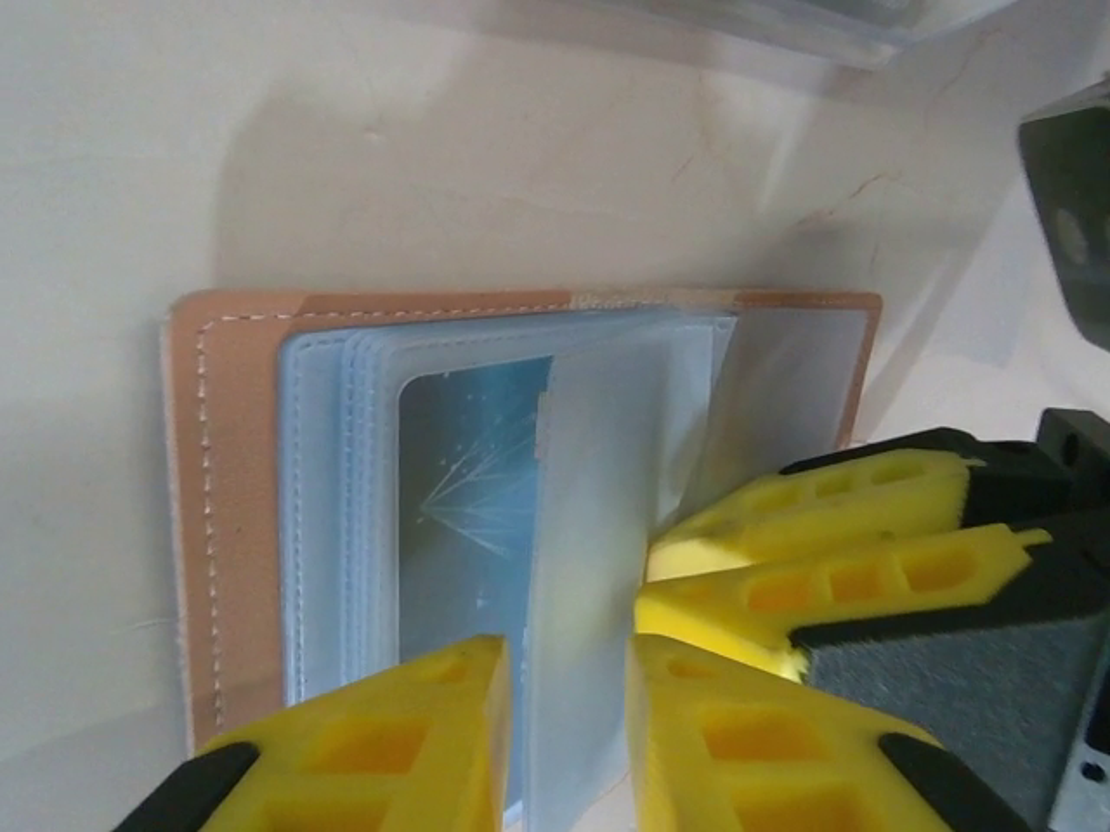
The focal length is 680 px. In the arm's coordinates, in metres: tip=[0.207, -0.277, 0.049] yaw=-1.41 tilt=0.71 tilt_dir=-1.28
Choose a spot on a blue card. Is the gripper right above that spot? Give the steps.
Blue card: at (460, 503)
Spot straight below the gripper: (478, 597)
Gap right in the image ≈ -0.002 m
Gap up in the image ≈ 0.018 m
Image right, in the arm's axes = (cos(yaw), sin(yaw)) = (cos(-1.41), sin(-1.41)) = (0.160, -0.987)
Image up, in the arm's axes = (-sin(yaw), cos(yaw)) = (0.987, 0.160)
Move = gap right · image right + gap up · image up = -0.002 · (0.160, -0.987) + 0.018 · (0.987, 0.160) = (0.017, 0.005) m
Target = tip + move = (0.207, -0.277) + (0.017, 0.005) = (0.224, -0.272) m
Distance to move = √(0.017² + 0.005²) = 0.018 m
Lined up (within 0.02 m)? 0.018 < 0.02, so yes
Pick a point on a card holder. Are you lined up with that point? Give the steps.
Card holder: at (235, 503)
Spot straight below the gripper: (478, 597)
Gap right in the image ≈ -0.031 m
Gap up in the image ≈ 0.026 m
Image right, in the arm's axes = (cos(yaw), sin(yaw)) = (cos(-1.41), sin(-1.41)) = (0.160, -0.987)
Image up, in the arm's axes = (-sin(yaw), cos(yaw)) = (0.987, 0.160)
Move = gap right · image right + gap up · image up = -0.031 · (0.160, -0.987) + 0.026 · (0.987, 0.160) = (0.021, 0.035) m
Target = tip + move = (0.207, -0.277) + (0.021, 0.035) = (0.228, -0.242) m
Distance to move = √(0.021² + 0.035²) = 0.041 m
Lined up (within 0.02 m)? 0.041 ≥ 0.02, so no
